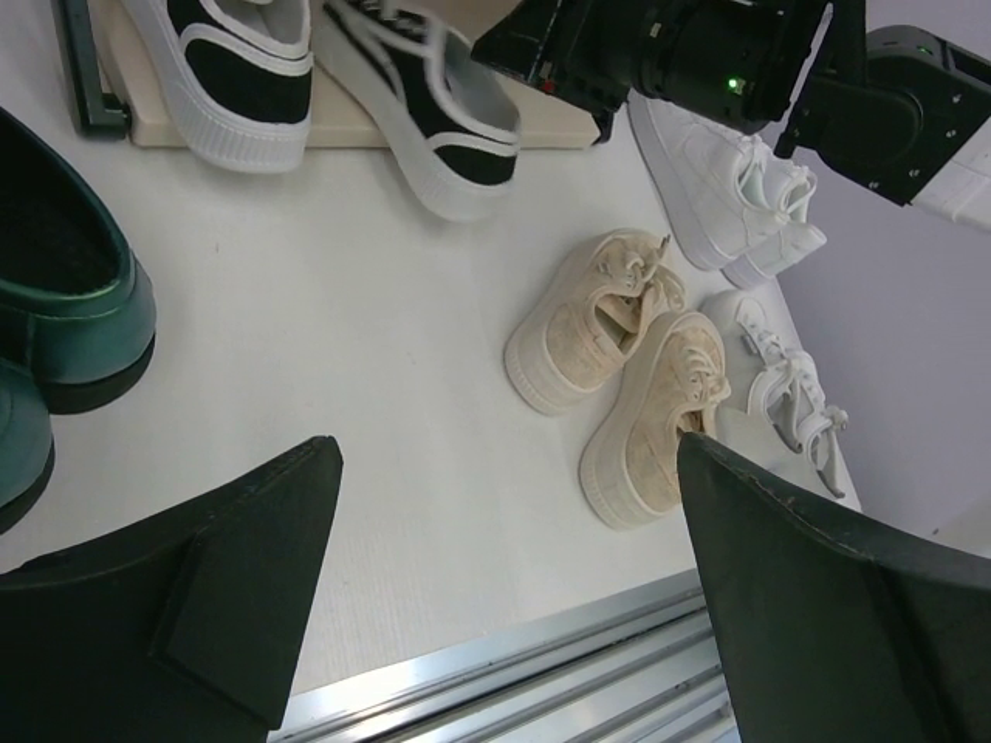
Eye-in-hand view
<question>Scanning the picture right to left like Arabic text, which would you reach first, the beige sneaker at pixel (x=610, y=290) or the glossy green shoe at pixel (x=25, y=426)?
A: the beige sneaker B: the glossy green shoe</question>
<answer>A</answer>
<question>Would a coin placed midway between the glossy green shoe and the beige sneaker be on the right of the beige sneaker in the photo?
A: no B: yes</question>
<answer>A</answer>
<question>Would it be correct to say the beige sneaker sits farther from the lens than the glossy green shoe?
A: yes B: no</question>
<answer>A</answer>
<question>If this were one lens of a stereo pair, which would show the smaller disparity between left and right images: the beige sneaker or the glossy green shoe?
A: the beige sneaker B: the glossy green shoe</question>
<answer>A</answer>
